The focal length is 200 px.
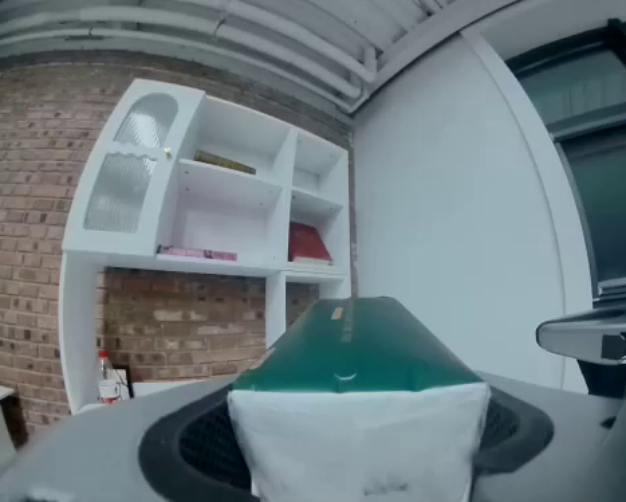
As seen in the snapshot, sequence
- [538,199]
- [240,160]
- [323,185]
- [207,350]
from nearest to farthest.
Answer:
[538,199] < [207,350] < [240,160] < [323,185]

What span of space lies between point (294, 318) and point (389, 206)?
0.838 m

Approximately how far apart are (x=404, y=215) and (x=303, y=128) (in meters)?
0.921

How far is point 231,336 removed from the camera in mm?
854

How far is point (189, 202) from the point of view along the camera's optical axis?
2.726ft

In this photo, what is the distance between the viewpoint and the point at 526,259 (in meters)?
0.497

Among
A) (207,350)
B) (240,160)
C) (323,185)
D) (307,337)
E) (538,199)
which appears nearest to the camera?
(307,337)

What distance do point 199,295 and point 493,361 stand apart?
1256 mm

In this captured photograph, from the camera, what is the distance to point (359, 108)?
158.0cm

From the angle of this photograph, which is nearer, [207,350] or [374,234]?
[207,350]

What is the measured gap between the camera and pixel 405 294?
94.8 cm

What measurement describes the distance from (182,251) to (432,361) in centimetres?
69.3

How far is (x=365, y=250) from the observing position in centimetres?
125.4

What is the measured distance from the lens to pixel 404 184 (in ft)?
3.497

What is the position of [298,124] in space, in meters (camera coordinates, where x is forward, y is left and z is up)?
(1.321, 0.127, 0.871)

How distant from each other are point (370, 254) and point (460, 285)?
1.911ft

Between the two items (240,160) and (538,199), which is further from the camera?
(240,160)

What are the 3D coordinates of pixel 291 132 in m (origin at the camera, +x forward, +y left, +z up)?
(0.871, 0.110, 0.531)

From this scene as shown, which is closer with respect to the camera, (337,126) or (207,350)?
(207,350)

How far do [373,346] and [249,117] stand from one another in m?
1.008

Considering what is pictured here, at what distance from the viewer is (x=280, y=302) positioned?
69.5cm

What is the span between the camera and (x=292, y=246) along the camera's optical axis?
2.772 feet

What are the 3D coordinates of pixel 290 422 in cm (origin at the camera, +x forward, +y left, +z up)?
(5.4, 1.0, -5.6)
